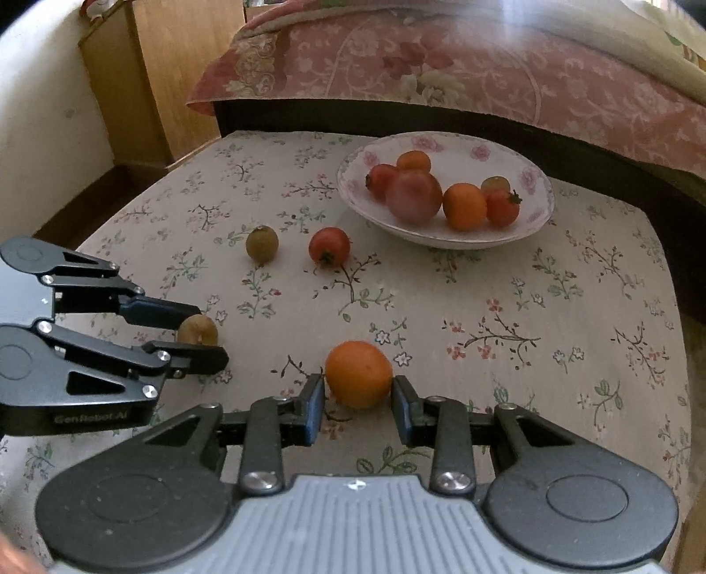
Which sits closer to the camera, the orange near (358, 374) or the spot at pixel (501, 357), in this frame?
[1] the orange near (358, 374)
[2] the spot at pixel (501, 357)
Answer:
[1] the orange near (358, 374)
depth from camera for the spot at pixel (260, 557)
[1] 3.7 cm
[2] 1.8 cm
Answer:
[1] 3.7 cm
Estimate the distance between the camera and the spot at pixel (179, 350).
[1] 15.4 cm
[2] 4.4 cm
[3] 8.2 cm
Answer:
[1] 15.4 cm
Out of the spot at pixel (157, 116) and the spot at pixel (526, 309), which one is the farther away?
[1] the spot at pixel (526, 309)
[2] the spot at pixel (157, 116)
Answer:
[2] the spot at pixel (157, 116)
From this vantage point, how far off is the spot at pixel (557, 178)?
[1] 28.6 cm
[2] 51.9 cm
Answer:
[1] 28.6 cm
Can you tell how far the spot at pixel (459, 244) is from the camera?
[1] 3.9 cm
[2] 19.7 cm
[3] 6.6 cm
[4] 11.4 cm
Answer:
[2] 19.7 cm
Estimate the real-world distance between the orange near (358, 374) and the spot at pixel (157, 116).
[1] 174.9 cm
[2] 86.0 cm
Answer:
[2] 86.0 cm
